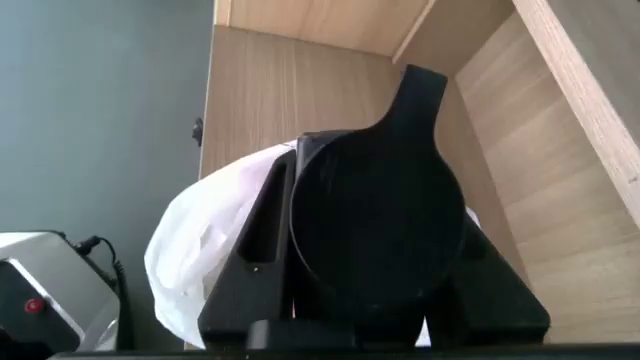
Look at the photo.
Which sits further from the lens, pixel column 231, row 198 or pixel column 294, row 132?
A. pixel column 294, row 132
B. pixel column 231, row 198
A
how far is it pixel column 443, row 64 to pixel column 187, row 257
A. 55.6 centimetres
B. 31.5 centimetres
A
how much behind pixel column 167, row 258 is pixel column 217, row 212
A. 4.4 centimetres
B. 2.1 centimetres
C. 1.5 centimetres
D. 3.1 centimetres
A
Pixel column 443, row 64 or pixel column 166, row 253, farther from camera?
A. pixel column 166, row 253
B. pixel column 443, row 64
B
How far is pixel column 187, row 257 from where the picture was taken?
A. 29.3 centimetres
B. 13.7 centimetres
A
